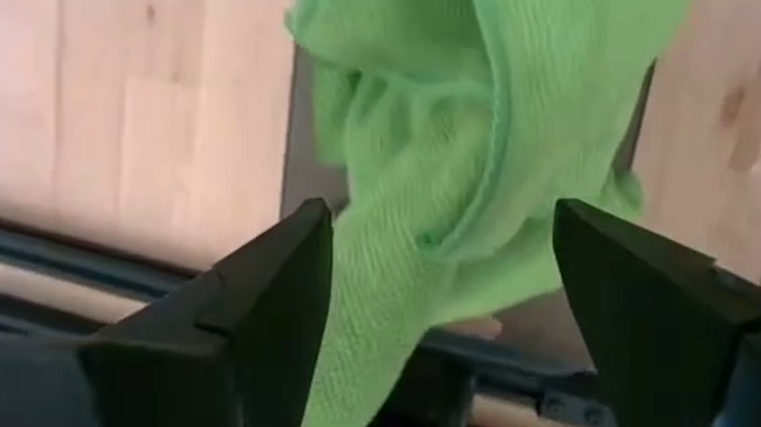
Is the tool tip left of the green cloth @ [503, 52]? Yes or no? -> Yes.
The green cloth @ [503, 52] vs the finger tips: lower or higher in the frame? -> Higher.
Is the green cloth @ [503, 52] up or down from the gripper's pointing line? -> Up.
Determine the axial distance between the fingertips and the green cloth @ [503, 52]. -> 3.2 cm.
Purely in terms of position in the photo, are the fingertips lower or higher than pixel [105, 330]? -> Higher.
